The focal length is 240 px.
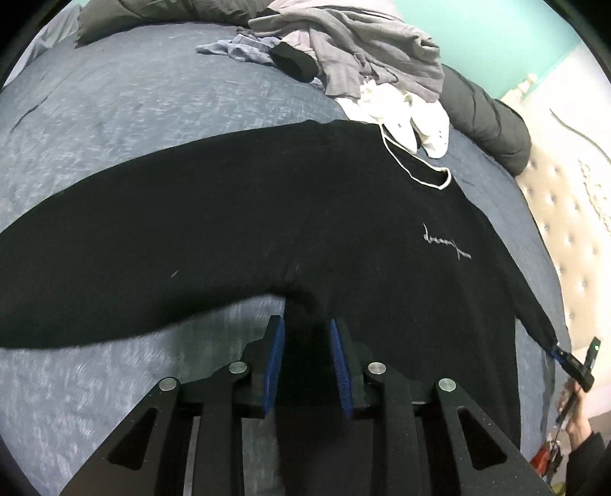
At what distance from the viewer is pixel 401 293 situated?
0.636ft

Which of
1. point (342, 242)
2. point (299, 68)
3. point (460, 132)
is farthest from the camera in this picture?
point (460, 132)

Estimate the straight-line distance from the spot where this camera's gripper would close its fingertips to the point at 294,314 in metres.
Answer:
0.025

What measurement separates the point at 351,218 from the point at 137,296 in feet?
0.562

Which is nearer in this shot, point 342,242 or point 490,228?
point 342,242

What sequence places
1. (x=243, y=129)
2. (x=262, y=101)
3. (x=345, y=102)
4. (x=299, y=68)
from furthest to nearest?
(x=345, y=102)
(x=299, y=68)
(x=262, y=101)
(x=243, y=129)

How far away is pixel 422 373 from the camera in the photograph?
6.75 inches

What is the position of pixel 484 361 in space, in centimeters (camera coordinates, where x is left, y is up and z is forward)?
(-21.8, -12.5, 20.6)

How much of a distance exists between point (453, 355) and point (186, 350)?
0.237 metres

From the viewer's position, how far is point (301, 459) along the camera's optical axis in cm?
11.7

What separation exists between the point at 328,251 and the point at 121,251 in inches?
5.68

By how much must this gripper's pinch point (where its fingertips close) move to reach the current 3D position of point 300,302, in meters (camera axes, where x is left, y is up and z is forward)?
(0.003, 0.006, 0.027)

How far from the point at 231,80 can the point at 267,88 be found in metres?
0.053

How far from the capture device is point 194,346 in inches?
4.87

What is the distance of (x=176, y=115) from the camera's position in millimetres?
183

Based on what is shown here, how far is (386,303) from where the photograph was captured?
18.3cm

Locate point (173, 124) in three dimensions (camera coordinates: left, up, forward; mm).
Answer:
(131, 134, 177)

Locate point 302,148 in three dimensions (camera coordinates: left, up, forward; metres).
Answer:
(0.004, 0.102, 0.199)

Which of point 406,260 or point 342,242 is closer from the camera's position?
point 342,242

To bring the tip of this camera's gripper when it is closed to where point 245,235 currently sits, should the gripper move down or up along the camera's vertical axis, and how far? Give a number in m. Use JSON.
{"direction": "up", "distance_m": 0.051}

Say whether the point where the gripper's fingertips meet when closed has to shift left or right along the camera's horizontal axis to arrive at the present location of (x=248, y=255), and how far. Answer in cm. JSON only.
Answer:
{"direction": "left", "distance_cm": 3.7}

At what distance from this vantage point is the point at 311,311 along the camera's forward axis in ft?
0.515

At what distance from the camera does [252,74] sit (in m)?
0.263

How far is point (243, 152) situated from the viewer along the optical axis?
7.04 inches

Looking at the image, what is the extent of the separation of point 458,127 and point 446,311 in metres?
0.783

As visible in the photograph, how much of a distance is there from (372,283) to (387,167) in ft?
0.534
